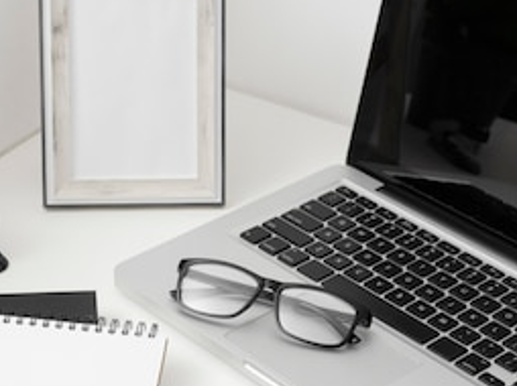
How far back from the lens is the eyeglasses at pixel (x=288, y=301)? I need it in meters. approximately 1.592m
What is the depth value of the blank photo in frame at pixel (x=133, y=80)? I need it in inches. approximately 68.9in
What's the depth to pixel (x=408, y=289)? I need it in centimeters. approximately 162.1cm
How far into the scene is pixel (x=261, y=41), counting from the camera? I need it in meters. approximately 1.942m
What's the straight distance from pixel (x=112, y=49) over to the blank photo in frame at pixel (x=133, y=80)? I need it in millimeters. approximately 28mm
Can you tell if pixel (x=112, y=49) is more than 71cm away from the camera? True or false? true
